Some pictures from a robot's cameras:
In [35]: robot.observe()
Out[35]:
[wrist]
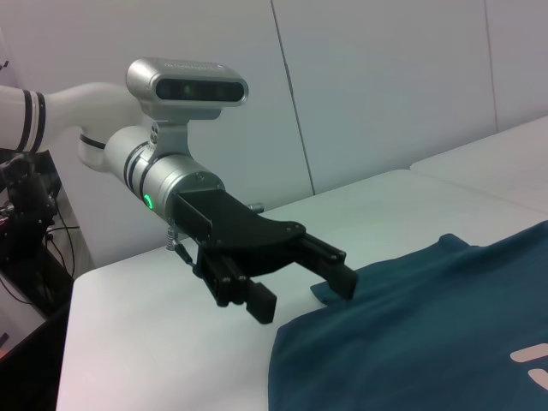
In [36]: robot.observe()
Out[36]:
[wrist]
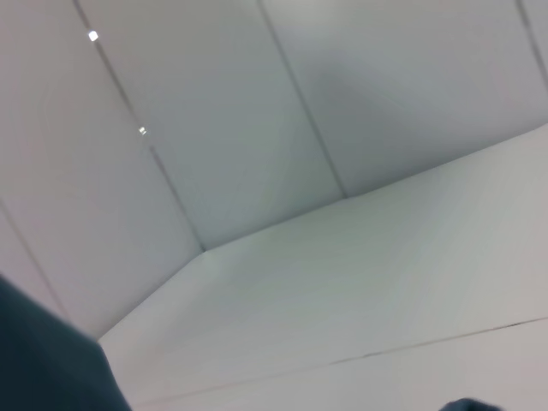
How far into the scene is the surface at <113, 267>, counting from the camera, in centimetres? 103.4
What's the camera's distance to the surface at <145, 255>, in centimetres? 111.1
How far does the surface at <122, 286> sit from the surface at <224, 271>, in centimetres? 22.9
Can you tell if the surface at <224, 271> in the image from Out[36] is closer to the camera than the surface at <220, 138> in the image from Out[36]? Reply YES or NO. YES
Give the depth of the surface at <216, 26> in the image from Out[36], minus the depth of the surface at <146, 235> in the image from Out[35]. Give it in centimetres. 14.2
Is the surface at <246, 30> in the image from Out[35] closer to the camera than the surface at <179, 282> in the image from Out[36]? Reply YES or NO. YES
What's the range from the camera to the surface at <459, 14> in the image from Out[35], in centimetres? 93.7
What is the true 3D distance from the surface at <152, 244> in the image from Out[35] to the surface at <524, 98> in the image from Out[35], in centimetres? 76.0
